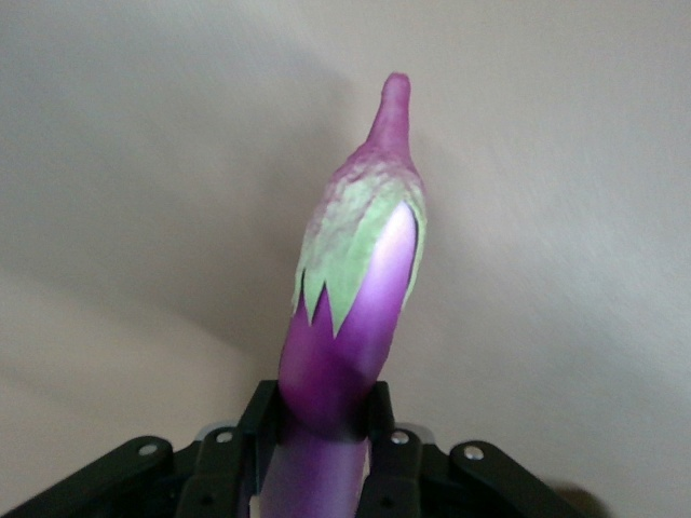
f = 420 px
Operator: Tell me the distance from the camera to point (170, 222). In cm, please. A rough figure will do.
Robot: roughly 19 cm
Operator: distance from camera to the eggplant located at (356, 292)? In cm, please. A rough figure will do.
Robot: roughly 11 cm
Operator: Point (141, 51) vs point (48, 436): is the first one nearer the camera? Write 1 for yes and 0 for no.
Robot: 1
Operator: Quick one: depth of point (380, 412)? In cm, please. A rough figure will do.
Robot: roughly 13 cm
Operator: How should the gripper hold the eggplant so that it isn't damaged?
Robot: Gently, with light pressure
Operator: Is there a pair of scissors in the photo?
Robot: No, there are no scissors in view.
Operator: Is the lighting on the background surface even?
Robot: No, the surface has soft shadows and brighter patches.
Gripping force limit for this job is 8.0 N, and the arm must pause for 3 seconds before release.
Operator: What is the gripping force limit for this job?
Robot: 8.0 N
